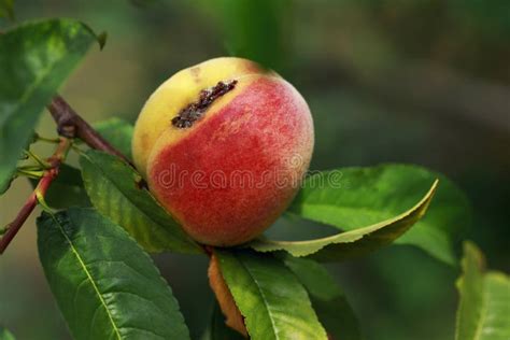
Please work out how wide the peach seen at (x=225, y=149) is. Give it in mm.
About 64mm
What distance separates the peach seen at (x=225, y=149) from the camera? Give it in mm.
About 398mm
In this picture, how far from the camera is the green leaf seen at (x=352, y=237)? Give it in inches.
About 15.7in
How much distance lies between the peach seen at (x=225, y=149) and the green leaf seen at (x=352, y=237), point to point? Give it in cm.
About 5.2cm
